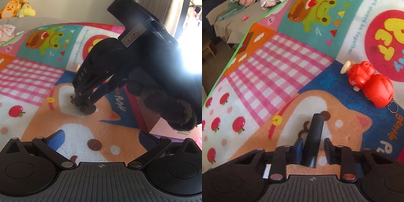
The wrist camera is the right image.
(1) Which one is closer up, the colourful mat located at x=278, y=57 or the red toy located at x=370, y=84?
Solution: red toy
